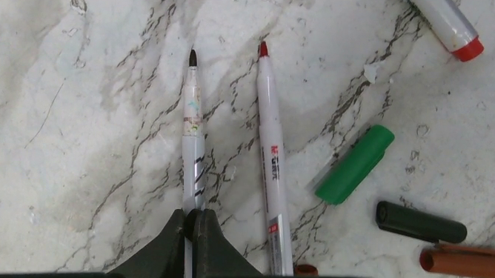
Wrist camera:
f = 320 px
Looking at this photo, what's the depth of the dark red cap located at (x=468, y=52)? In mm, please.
Approximately 136 millimetres.
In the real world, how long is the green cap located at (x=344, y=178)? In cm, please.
Approximately 4.1 centimetres.
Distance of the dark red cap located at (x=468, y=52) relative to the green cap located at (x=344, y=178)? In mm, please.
Approximately 74 millimetres.
